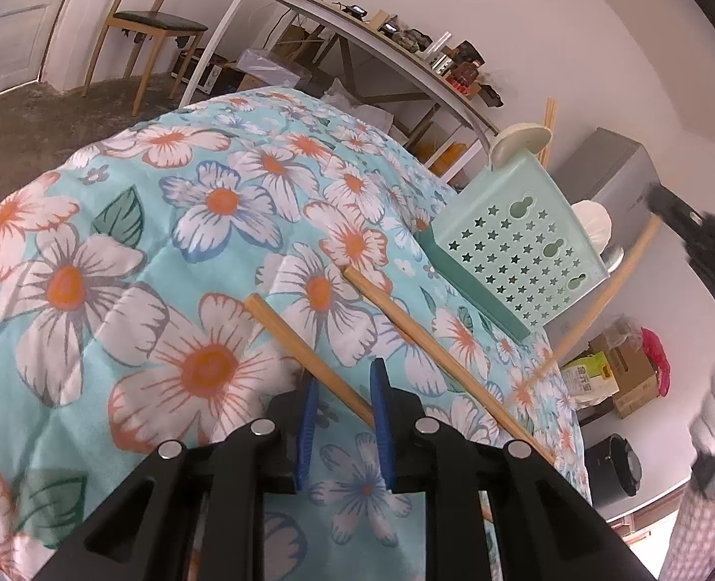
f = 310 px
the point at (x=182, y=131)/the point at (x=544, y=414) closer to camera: the point at (x=182, y=131)
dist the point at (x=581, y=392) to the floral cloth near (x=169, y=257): 1665 mm
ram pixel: not found
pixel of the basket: (x=516, y=243)
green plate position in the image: can't see any green plate
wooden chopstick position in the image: (x=293, y=347)
